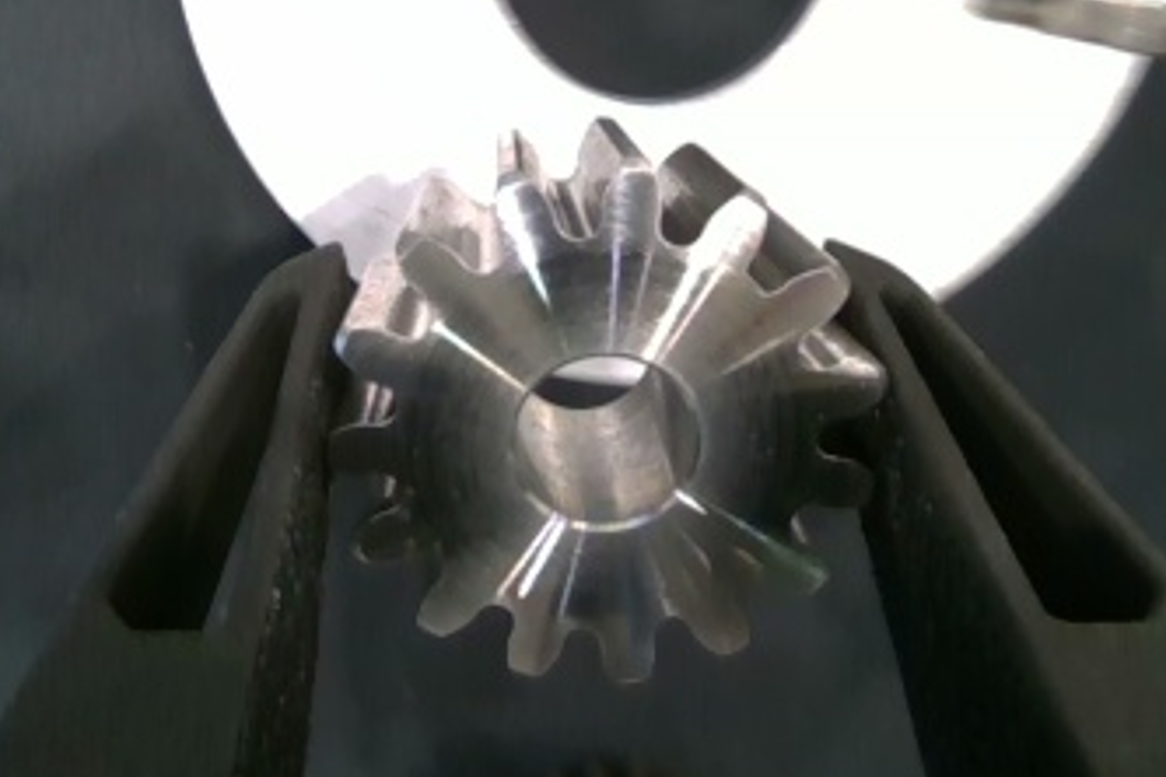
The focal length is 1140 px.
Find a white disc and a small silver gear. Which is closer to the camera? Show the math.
White disc: at (915, 124), depth ≈ 16.5 cm
Small silver gear: at (586, 302), depth ≈ 9.7 cm
Depths: 9.7 < 16.5
Answer: small silver gear
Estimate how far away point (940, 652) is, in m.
0.087
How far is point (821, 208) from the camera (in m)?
0.170
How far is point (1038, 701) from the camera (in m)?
0.072
